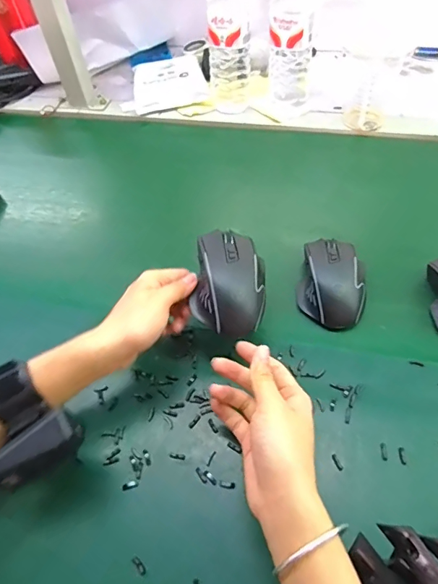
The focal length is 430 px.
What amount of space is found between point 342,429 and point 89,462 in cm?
22.5

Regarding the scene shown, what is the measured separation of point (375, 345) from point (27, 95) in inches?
31.38

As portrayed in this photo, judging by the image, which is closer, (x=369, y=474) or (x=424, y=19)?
(x=369, y=474)

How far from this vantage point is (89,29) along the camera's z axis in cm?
75.2

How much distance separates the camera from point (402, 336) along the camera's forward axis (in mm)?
446

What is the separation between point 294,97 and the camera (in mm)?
695

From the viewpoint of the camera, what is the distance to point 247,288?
1.323 ft

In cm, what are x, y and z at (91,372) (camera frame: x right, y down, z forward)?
(-10.6, 6.7, 36.5)

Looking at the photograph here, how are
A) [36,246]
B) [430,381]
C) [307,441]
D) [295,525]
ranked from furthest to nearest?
[36,246] → [430,381] → [307,441] → [295,525]

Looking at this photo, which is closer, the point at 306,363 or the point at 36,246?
the point at 306,363

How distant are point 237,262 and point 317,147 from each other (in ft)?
1.186

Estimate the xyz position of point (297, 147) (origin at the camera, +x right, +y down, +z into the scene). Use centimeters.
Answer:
(12.7, -23.4, 68.1)

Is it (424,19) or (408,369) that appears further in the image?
(424,19)

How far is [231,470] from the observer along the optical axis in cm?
37.6

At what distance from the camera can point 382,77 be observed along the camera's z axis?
2.497ft

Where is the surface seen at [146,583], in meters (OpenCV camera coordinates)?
(-0.054, 0.217, 0.333)

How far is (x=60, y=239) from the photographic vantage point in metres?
0.584

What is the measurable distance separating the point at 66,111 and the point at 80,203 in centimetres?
25.4

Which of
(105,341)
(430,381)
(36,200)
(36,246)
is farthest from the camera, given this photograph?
(36,200)

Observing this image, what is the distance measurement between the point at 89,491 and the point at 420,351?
0.336 meters

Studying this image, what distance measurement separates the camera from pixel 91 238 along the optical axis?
59.5 cm

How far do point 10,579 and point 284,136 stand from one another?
2.138 feet

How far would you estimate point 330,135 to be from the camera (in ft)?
2.222
